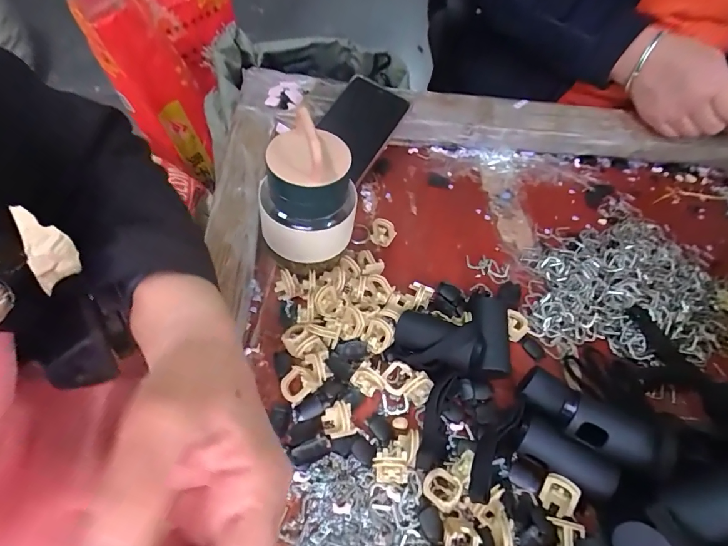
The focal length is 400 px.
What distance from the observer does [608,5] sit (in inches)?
15.91

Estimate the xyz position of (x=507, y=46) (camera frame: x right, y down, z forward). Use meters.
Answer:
(0.206, -0.325, 0.567)

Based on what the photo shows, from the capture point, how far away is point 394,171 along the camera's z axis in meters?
0.449

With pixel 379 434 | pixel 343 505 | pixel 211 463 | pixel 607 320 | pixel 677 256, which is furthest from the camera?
pixel 677 256

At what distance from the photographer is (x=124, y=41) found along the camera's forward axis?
672mm

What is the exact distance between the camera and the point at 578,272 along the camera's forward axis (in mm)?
372

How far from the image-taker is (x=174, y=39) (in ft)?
2.805

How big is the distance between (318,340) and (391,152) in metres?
0.261

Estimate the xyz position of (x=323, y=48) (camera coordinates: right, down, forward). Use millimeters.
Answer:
(-89, -488, 862)

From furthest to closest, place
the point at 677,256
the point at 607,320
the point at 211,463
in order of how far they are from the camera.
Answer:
the point at 677,256, the point at 607,320, the point at 211,463

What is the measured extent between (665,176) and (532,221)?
0.210 meters

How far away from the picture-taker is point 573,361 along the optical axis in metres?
0.337

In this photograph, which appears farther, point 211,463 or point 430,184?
point 430,184

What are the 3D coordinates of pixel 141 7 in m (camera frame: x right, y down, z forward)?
(-0.420, -0.500, 0.746)

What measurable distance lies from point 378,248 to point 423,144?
162 millimetres

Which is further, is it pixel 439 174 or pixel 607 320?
pixel 439 174

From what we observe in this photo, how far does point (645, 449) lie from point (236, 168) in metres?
0.399

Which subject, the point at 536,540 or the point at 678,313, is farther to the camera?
the point at 678,313

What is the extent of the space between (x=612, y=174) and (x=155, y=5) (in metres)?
0.910

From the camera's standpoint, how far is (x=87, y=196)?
0.696 feet

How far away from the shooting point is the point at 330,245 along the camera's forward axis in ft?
1.017

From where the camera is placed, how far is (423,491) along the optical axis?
26.4 centimetres

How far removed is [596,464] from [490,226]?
0.774 feet
